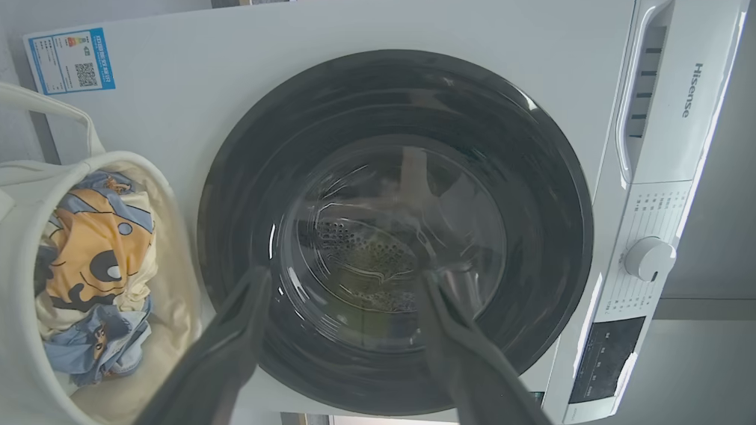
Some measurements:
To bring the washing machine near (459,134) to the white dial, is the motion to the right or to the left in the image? right
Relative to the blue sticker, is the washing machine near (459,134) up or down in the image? down
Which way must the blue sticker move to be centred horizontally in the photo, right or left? right
